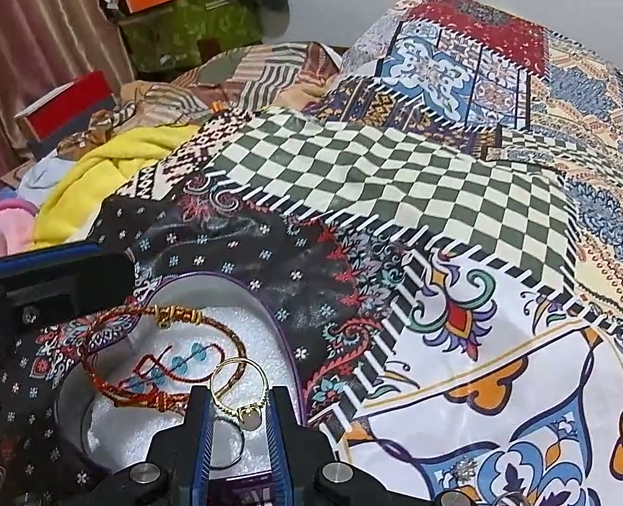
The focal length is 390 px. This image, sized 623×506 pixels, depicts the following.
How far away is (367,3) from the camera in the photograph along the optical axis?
4.160 ft

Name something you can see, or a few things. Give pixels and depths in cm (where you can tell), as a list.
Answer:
- gold ring [239, 391]
- box [290, 357]: 15.1 cm

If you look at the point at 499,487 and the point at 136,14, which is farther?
the point at 136,14

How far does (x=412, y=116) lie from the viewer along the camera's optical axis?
1.445 ft

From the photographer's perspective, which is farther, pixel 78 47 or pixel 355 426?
pixel 78 47

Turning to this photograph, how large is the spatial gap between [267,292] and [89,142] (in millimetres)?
700

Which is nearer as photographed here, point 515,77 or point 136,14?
point 515,77

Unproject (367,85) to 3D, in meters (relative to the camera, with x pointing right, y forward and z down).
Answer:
(0.076, 0.449, -0.208)

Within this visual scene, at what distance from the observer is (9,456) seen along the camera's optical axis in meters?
0.137

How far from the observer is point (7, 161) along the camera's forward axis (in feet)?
3.906

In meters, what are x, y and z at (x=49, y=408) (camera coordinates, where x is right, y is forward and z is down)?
(-0.137, 0.158, 0.081)

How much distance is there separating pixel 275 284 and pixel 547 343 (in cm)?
14.1

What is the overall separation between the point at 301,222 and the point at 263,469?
149 millimetres

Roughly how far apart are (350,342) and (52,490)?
15.6cm

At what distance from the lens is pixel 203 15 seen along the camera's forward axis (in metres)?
1.248

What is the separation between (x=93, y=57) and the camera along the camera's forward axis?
4.387 ft

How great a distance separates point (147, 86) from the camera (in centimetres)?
83.9

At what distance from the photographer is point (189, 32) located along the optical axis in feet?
4.042
